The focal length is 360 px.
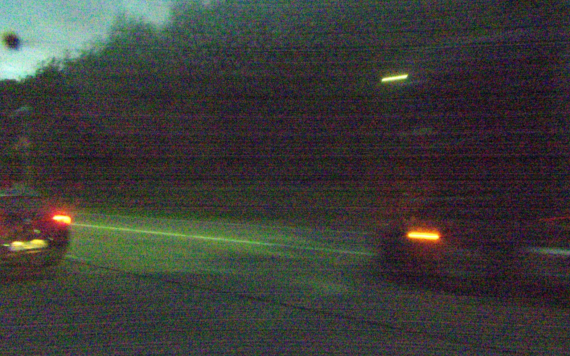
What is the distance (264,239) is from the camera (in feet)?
34.7

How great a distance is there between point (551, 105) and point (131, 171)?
3593 centimetres

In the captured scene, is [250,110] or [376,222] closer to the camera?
[376,222]

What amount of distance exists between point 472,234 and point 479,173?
2.71 feet

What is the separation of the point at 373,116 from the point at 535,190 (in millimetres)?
19098

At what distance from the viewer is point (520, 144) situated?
470 centimetres

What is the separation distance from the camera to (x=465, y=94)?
5.14m

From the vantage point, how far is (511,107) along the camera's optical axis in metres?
4.79

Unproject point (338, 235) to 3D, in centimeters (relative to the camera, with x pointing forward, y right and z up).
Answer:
(1147, 172, -179)

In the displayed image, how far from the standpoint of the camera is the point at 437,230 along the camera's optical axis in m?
5.26

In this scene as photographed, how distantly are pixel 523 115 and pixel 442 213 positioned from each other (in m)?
1.61

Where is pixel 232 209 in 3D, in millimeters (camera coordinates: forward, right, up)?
(16501, -2444, -1402)

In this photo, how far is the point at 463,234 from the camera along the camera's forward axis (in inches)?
199

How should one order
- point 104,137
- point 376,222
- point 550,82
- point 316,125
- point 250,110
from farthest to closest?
1. point 104,137
2. point 250,110
3. point 316,125
4. point 376,222
5. point 550,82

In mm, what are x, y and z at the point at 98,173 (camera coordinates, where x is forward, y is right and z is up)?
(37959, -19958, 406)

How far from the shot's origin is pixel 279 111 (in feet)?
91.1

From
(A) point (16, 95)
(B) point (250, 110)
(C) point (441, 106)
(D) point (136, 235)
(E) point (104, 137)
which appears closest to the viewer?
(C) point (441, 106)

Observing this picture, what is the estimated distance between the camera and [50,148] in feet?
131

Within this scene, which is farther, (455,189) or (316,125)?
(316,125)

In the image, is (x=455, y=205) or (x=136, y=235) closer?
(x=455, y=205)

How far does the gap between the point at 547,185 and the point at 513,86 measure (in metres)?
1.35

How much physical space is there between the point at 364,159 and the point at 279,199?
17.4 feet

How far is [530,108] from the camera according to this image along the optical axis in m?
4.62
